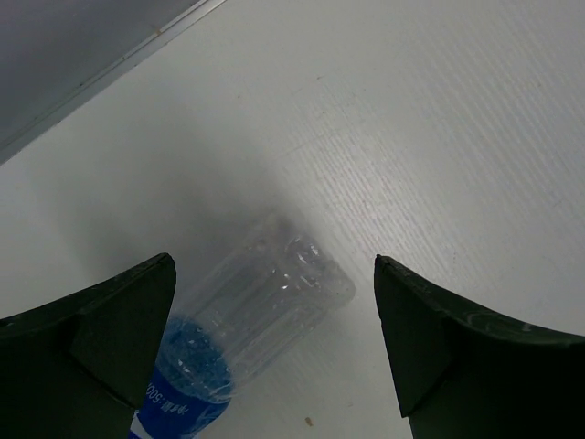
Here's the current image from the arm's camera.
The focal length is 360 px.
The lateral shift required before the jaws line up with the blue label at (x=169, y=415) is 5 cm to the left.
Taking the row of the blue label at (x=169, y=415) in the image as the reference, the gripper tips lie above it.
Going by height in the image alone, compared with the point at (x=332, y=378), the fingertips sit higher.
